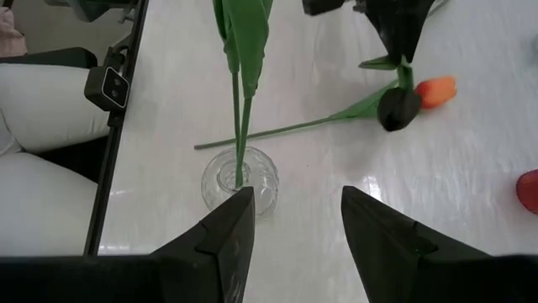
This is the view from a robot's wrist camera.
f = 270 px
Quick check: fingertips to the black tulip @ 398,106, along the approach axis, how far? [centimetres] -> About 16.4 centimetres
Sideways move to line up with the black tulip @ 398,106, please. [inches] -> Right 4.3 inches
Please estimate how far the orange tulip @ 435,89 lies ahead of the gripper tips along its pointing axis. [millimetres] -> About 224 millimetres
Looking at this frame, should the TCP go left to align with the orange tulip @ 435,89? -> No
